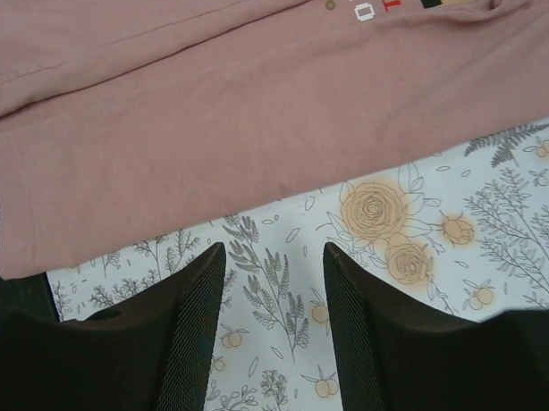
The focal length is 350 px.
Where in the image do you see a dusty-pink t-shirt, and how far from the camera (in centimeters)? [214, 104], 25.3 cm
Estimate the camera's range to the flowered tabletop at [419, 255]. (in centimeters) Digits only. 23.1
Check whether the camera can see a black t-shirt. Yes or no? no
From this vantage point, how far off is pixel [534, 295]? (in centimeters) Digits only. 22.1
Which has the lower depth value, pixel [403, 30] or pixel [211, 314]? pixel [211, 314]
